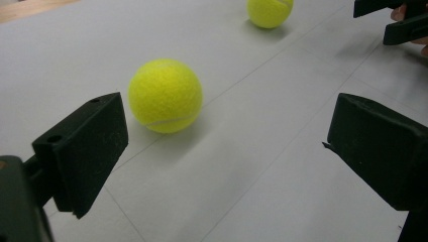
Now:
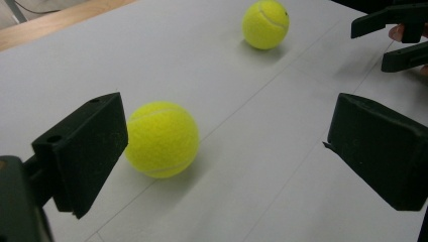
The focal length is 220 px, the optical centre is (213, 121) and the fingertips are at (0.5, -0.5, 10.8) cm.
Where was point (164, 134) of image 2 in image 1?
[169, 83]
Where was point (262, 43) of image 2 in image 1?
[267, 21]
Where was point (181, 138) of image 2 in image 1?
[185, 90]
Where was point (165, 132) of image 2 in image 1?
[170, 82]
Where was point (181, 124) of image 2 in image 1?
[186, 78]
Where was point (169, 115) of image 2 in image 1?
[174, 68]
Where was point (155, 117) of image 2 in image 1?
[162, 68]
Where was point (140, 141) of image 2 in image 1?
[146, 90]
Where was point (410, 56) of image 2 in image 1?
[412, 28]
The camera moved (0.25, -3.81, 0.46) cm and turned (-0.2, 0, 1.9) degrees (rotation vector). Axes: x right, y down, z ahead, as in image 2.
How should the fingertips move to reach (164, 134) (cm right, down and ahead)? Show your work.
In image 1: (169, 83)
Lens distortion: small
Corrected for the turn = (169, 83) rotated by (0.2, 0, -1.9) degrees = (168, 84)
Parallax in y = 84 - 134 = -50 px
Pixels from centre = 84 - 121 = -37 px
Depth = (focal length * move down - pixels from centre * move ahead) / parallax = (220 * (-3.81) - (-37) * 0.46) / (-50) = (-838.2 - (-17.02)) / (-50) = -821.18 / (-50) = 16.4 cm
Right of the camera = (x - centre x) * depth / focal length = (164 - 213) * 16.4 / 220 = -3.7 cm
Down from the camera = (y - centre y) * depth / focal length = (134 - 121) * 16.4 / 220 = 1.0 cm
From the fingertips = (right, down, depth) - fingertips = (-3.7, 1.0, 16.4) - (0.5, -0.5, 10.8) = (-4.2, 1.5, 5.6) cm
Between the fingers? no
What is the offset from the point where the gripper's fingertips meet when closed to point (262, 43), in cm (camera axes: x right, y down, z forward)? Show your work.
In image 1: (267, 21)
Lens distortion: small
Corrected for the turn = (267, 21) rotated by (0.2, 0, -1.9) degrees = (264, 18)
Parallax in y = 18 - 43 = -25 px
Pixels from centre = 18 - 121 = -103 px
Depth = (focal length * move down - pixels from centre * move ahead) / parallax = (220 * (-3.81) - (-103) * 0.46) / (-25) = (-838.2 - (-47.38)) / (-25) = -790.82 / (-25) = 31.6 cm
Right of the camera = (x - centre x) * depth / focal length = (262 - 213) * 31.6 / 220 = 7.0 cm
Down from the camera = (y - centre y) * depth / focal length = (43 - 121) * 31.6 / 220 = -11.2 cm
From the fingertips = (right, down, depth) - fingertips = (7.0, -11.2, 31.6) - (0.5, -0.5, 10.8) = (6.5, -10.7, 20.8) cm
Between the fingers? no
